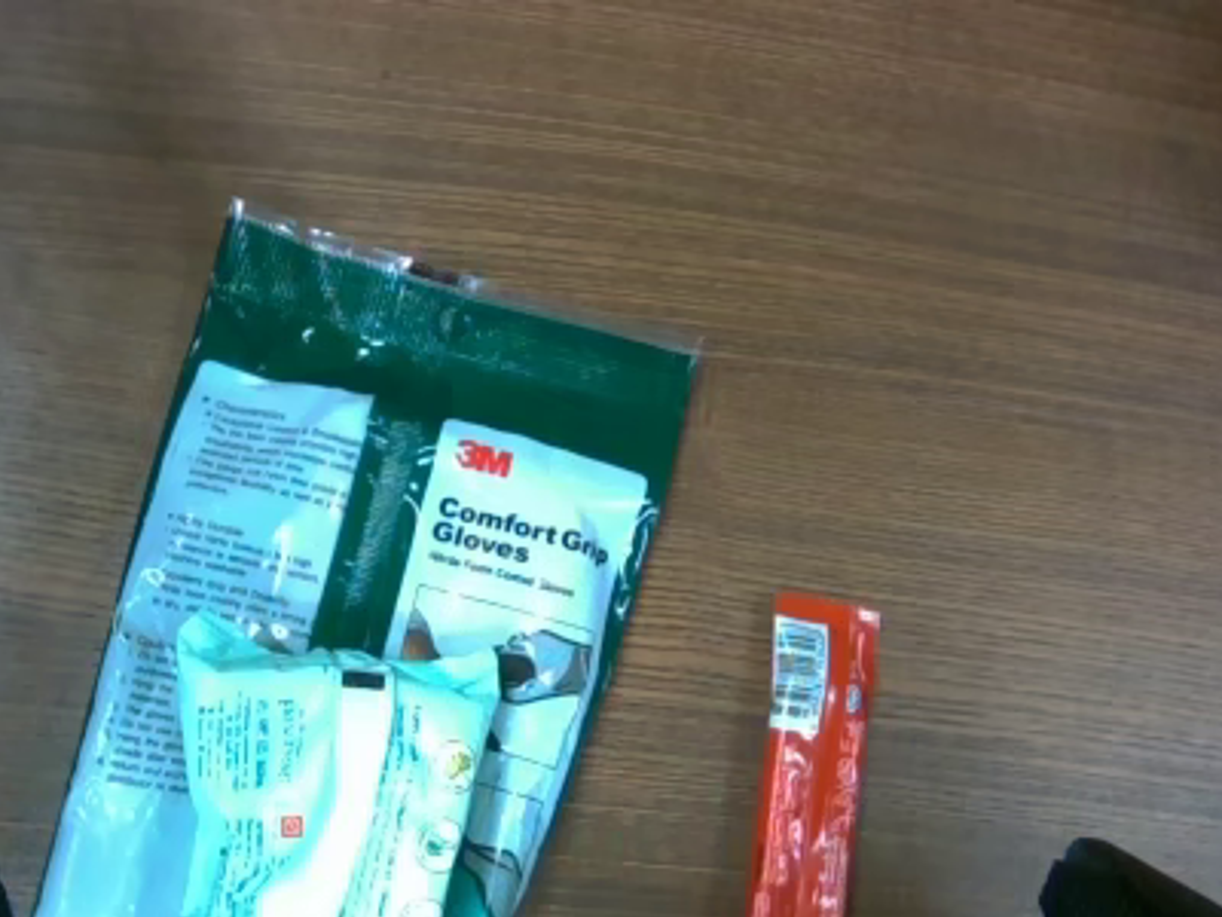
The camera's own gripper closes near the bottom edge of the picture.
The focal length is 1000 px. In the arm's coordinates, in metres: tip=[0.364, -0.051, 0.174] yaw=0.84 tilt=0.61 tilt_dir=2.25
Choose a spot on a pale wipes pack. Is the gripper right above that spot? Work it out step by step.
Pale wipes pack: at (297, 887)
Where the gripper would land: (456, 777)
Offset right in the image ~ -0.038 m
Offset up in the image ~ -0.026 m
Image right, in the arm's axes = (cos(yaw), sin(yaw)) = (cos(0.84), sin(0.84)) = (0.667, 0.745)
Image up, in the arm's axes = (-sin(yaw), cos(yaw)) = (-0.745, 0.667)
Move = offset right * image right + offset up * image up = -0.038 * (0.667, 0.745) + (-0.026) * (-0.745, 0.667) = (-0.006, -0.046) m
Goal = tip + move = (0.364, -0.051) + (-0.006, -0.046) = (0.358, -0.097) m
Length of the move = sqrt((-0.006)**2 + (-0.046)**2) = 0.046 m
Lined up (within 0.02 m)? 0.046 >= 0.02, so no
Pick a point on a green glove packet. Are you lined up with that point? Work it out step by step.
Green glove packet: at (435, 582)
Where the gripper would land: (456, 777)
Offset right in the image ~ -0.006 m
Offset up in the image ~ 0.051 m
Image right, in the arm's axes = (cos(yaw), sin(yaw)) = (cos(0.84), sin(0.84)) = (0.667, 0.745)
Image up, in the arm's axes = (-sin(yaw), cos(yaw)) = (-0.745, 0.667)
Move = offset right * image right + offset up * image up = -0.006 * (0.667, 0.745) + 0.051 * (-0.745, 0.667) = (-0.042, 0.030) m
Goal = tip + move = (0.364, -0.051) + (-0.042, 0.030) = (0.322, -0.021) m
Length of the move = sqrt((-0.042)**2 + 0.030**2) = 0.052 m
Lined up (within 0.02 m)? 0.052 >= 0.02, so no
